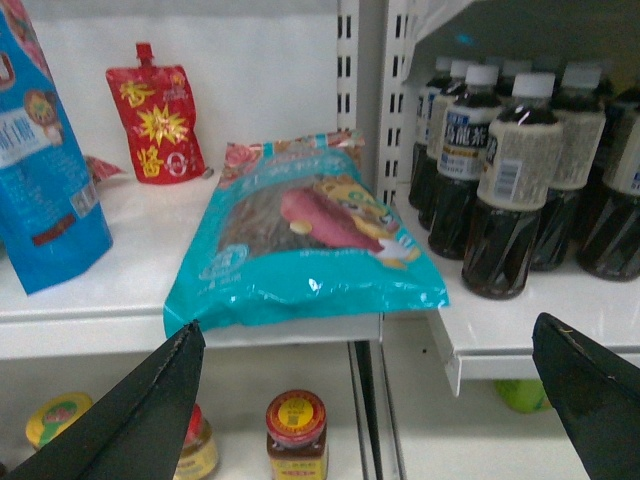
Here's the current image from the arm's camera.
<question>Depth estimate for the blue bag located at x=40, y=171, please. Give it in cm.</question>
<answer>Approx. 33 cm</answer>
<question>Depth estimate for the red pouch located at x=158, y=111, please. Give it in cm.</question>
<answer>Approx. 52 cm</answer>
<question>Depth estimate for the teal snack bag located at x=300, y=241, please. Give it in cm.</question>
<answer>Approx. 32 cm</answer>
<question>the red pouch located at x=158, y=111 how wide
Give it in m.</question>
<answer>Approx. 0.09 m</answer>
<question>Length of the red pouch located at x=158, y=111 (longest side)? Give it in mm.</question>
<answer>Approx. 175 mm</answer>
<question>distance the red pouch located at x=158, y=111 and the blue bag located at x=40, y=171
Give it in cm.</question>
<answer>Approx. 22 cm</answer>
